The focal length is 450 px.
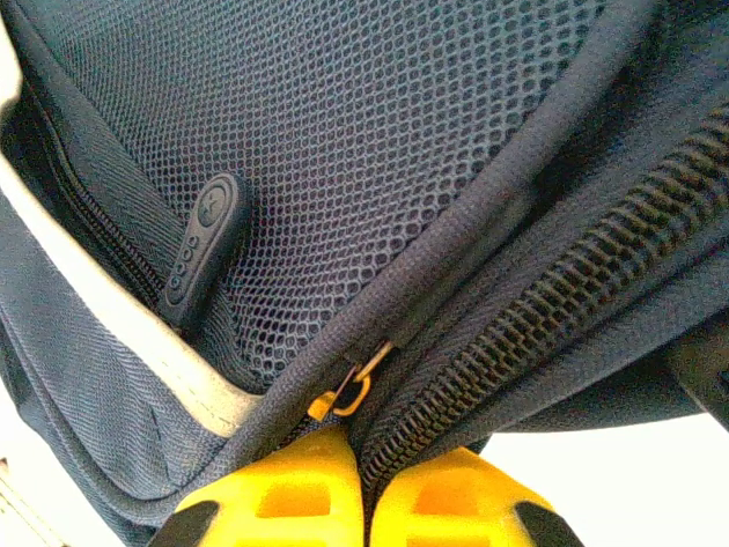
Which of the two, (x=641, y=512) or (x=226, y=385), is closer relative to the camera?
(x=226, y=385)

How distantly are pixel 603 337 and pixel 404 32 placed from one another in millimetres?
60

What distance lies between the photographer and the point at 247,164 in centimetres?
9.8

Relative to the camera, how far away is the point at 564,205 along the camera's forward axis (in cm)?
6.5

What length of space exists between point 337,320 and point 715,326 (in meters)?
0.054

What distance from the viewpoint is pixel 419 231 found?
71 mm

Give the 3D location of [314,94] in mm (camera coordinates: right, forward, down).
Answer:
(-10, 89, -35)

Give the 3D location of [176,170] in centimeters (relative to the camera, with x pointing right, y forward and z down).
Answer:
(-4.6, 11.0, -2.5)

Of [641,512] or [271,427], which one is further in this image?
[641,512]

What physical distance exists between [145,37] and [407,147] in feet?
0.286

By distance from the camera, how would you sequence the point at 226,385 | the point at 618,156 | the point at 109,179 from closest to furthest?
the point at 618,156 < the point at 226,385 < the point at 109,179

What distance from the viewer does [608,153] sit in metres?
0.063

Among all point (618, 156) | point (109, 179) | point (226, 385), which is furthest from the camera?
point (109, 179)

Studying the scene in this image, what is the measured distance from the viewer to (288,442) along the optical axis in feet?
0.270

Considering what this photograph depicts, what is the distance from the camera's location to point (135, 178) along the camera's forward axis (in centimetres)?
11.8

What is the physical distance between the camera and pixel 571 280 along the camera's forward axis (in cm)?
6.1

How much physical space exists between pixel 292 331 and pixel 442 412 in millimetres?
30

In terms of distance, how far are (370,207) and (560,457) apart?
0.408ft

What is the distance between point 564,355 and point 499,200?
0.025 metres

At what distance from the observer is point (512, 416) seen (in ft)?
0.228

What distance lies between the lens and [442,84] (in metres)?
0.075

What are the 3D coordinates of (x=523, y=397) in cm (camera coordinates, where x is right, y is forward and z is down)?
(2.4, 6.8, 1.9)
